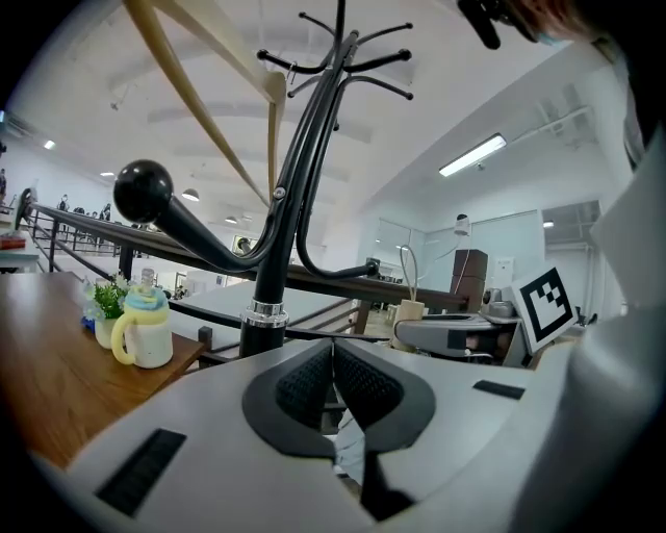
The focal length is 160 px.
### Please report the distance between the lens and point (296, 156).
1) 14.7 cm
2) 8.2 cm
1

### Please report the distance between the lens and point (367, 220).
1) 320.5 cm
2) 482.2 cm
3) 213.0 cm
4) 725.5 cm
1

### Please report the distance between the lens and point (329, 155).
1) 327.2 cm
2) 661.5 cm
1

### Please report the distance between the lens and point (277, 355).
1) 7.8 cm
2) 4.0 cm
1

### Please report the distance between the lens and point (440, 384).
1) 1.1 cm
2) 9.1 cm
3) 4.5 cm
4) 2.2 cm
3

